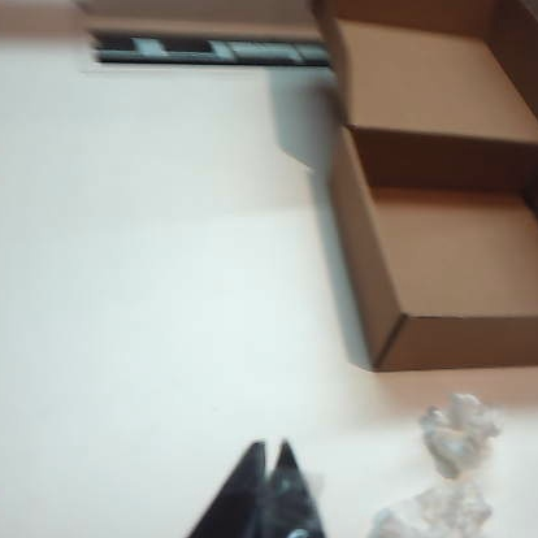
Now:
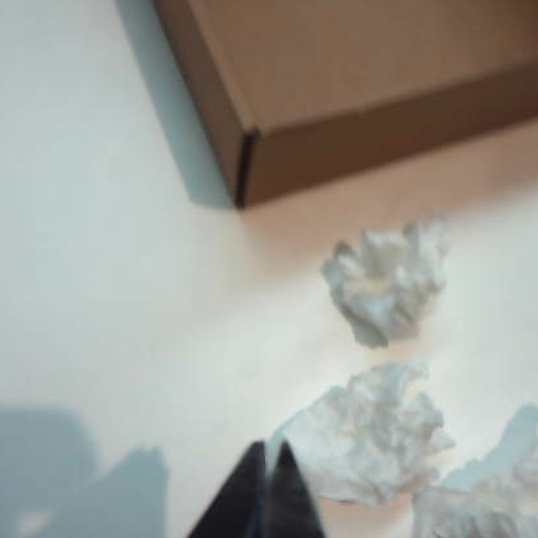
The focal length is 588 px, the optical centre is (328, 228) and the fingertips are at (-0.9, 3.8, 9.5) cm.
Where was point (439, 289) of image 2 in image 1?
[498, 433]
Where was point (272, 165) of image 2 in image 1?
[409, 339]
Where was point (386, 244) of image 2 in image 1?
[467, 400]
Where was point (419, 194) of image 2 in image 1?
[486, 390]
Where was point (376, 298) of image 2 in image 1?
[454, 441]
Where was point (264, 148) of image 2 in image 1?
[409, 325]
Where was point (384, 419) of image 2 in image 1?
[454, 508]
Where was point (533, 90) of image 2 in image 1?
out of view
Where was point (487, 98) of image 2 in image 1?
[533, 333]
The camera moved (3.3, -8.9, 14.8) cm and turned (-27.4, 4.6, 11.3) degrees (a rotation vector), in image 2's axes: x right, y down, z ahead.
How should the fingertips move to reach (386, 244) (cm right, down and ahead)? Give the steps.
Match in image 1: (467, 400)
Lens distortion: small
With the camera's turn undone = (467, 400) rotated by (27.4, -4.6, -11.3) degrees = (418, 89)
Parallax in y = 89 - 244 = -155 px
Pixels from centre = 89 - 228 = -139 px
Depth = (focal length * move down - pixels from centre * move ahead) / parallax = (588 * (-8.9) - (-139) * 14.8) / (-155) = (-5233.2 - (-2057.2)) / (-155) = -3176 / (-155) = 20.5 cm
Right of the camera = (x - centre x) * depth / focal length = (386 - 328) * 20.5 / 588 = 2.0 cm
Down from the camera = (y - centre y) * depth / focal length = (244 - 228) * 20.5 / 588 = 0.6 cm
From the fingertips = (right, down, depth) - fingertips = (2.0, 0.6, 20.5) - (-0.9, 3.8, 9.5) = (2.9, -3.2, 11.0) cm
Between the fingers? no
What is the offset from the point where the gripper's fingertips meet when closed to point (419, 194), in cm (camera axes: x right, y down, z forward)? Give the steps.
Match in image 1: (486, 390)
Lens distortion: small
With the camera's turn undone = (486, 390) rotated by (27.4, -4.6, -11.3) degrees = (436, 75)
Parallax in y = 75 - 194 = -119 px
Pixels from centre = 75 - 228 = -153 px
Depth = (focal length * move down - pixels from centre * move ahead) / parallax = (588 * (-8.9) - (-153) * 14.8) / (-119) = (-5233.2 - (-2264.4)) / (-119) = -2968.8 / (-119) = 24.9 cm
Right of the camera = (x - centre x) * depth / focal length = (419 - 328) * 24.9 / 588 = 3.9 cm
Down from the camera = (y - centre y) * depth / focal length = (194 - 228) * 24.9 / 588 = -1.4 cm
From the fingertips = (right, down, depth) - fingertips = (3.9, -1.4, 24.9) - (-0.9, 3.8, 9.5) = (4.8, -5.2, 15.4) cm
Between the fingers? no
